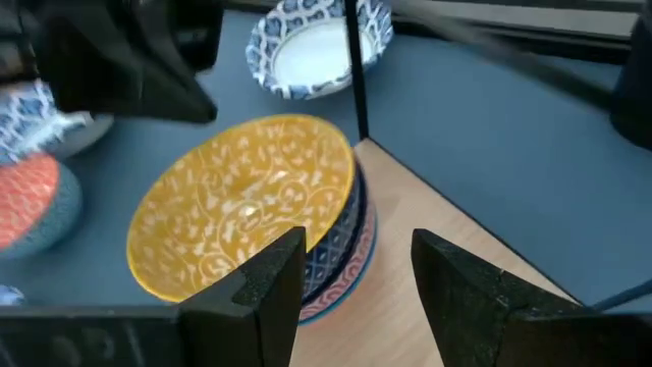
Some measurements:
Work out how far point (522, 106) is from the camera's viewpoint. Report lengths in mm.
Somewhere near 331 millimetres.
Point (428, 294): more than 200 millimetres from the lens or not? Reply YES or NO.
NO
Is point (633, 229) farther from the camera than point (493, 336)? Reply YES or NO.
YES
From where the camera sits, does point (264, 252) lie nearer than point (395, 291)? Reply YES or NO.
YES
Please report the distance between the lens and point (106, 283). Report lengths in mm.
Somewhere near 337 millimetres.
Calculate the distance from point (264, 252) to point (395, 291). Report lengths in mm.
It comes to 167 millimetres.
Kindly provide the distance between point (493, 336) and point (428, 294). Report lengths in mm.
Around 30 millimetres.
